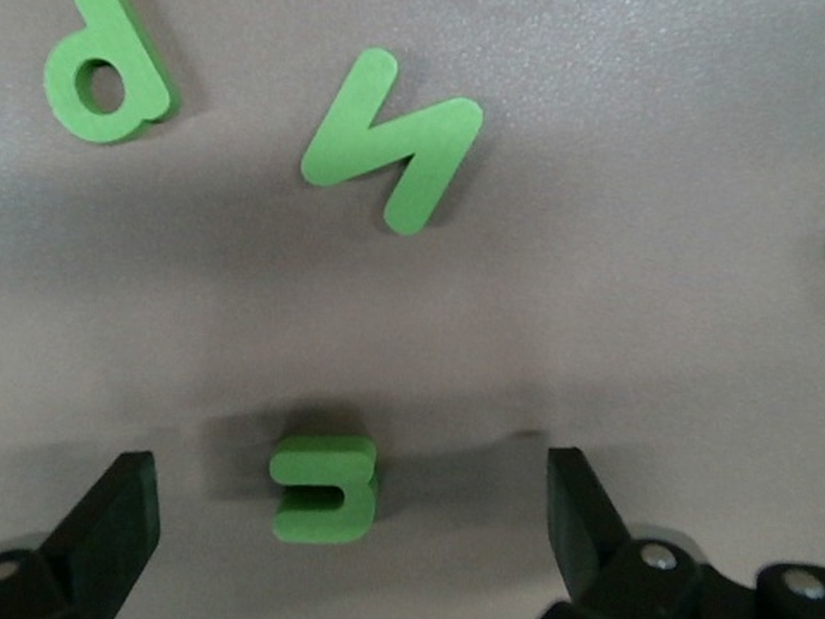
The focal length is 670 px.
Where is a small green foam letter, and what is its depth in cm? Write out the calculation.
Location: (112, 40)
Edges: (45, 88), (147, 37)
Size in pixels = √((147 - 45)² + (88 - 37)²) = 114 px
Real size ≈ 2.4 cm
Depth = focal length × real size / size in pixels = 670 × 2.4 / 114 = 14.1 cm
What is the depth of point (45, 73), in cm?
13.9
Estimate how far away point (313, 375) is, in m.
0.155
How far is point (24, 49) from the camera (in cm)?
14.6
